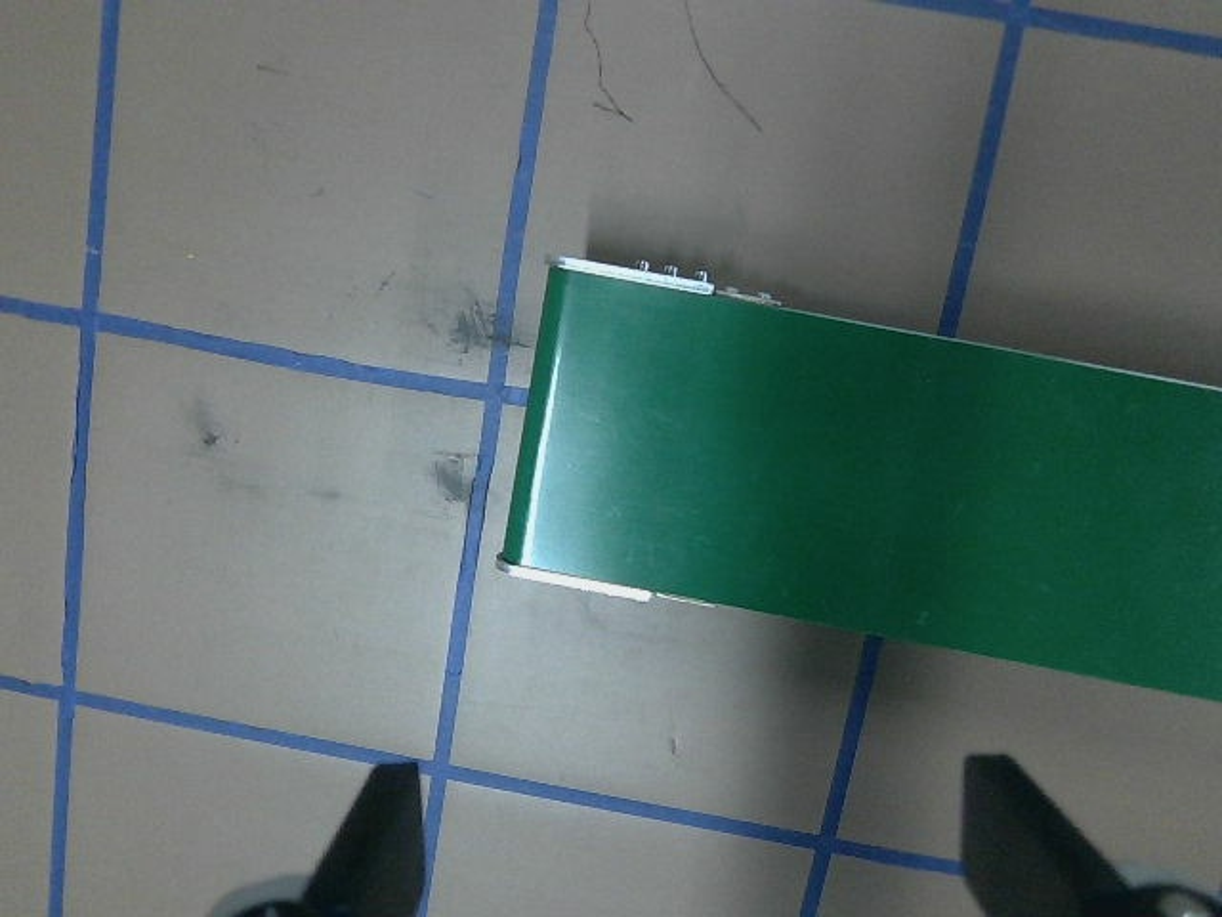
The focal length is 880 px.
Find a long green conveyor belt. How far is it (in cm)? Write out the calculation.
Location: (862, 488)
Edges: (858, 631), (913, 334)
Size in the image = sqrt((913 - 858)^2 + (631 - 334)^2) = 302 px
Physical size: about 14.6 cm
Distance = focal length * physical size / size in the image = 880 * 14.6 / 302 = 42.5 cm
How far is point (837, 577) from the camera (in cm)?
43.1
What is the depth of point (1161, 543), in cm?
41.8
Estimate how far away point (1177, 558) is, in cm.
41.9
